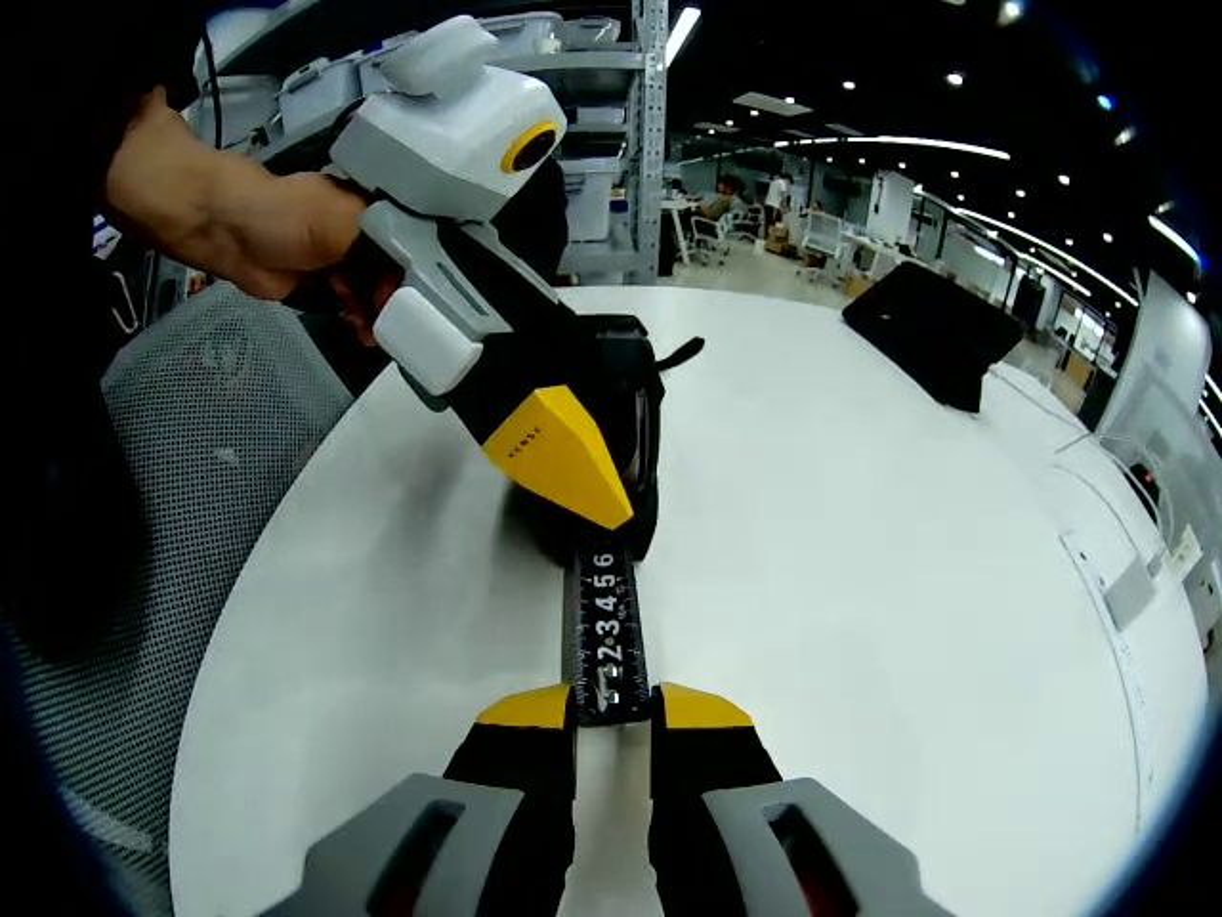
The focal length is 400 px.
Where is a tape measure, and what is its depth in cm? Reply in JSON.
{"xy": [608, 677], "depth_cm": 11.3}
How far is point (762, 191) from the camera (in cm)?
423.3
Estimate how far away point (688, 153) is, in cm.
414.9
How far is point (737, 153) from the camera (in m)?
4.006
